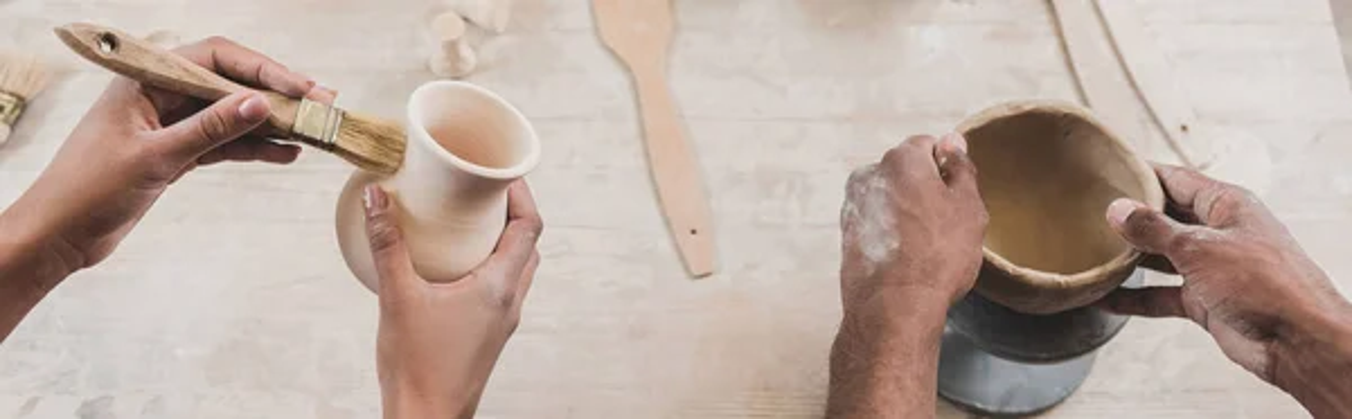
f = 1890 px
the surface at <158, 230> camera range (metres) = 1.34
closer to camera (the wooden brush handle at <165, 68> vs the clay pot at <1053, 203>) = wooden brush handle
estimated 3D distance, the wooden paintbrush at <215, 86> to the wooden brush handle at <165, 68> (metres) = 0.04
the wooden paintbrush at <215, 86> distance from lens (metres) = 1.05
depth of the surface at <807, 55> (metres) = 1.43
